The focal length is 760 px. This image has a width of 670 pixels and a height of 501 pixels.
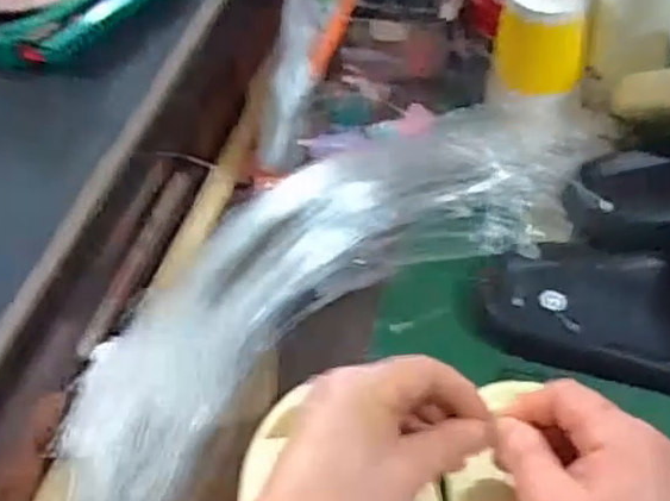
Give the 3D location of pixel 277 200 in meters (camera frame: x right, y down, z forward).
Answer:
(-0.039, -0.034, 0.544)

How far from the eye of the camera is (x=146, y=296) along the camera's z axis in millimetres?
494

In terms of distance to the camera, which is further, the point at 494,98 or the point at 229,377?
the point at 494,98

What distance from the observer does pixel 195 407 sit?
449mm

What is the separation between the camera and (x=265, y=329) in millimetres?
482

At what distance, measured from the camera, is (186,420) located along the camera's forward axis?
0.444 meters

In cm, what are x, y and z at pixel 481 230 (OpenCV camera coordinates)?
(9.6, -1.3, 49.1)

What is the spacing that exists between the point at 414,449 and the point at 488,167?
251 millimetres

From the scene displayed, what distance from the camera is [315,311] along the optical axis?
489 mm

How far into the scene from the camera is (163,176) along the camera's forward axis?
19.89 inches

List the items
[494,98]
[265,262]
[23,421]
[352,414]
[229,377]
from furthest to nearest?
[494,98], [265,262], [229,377], [23,421], [352,414]

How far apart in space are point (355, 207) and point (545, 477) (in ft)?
0.863

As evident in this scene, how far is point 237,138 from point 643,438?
1.248 feet

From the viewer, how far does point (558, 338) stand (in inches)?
17.55

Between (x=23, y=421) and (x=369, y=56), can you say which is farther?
(x=369, y=56)

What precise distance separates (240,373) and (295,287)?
0.068m

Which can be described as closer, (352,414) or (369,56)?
(352,414)

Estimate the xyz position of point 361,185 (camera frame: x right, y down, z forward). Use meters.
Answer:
(0.019, -0.046, 0.541)

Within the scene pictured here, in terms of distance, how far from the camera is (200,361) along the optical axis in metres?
0.466

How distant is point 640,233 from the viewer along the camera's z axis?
1.558 ft

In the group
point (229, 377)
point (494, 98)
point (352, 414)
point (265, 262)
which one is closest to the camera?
point (352, 414)

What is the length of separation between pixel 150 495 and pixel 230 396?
72 millimetres

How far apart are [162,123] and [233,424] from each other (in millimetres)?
194
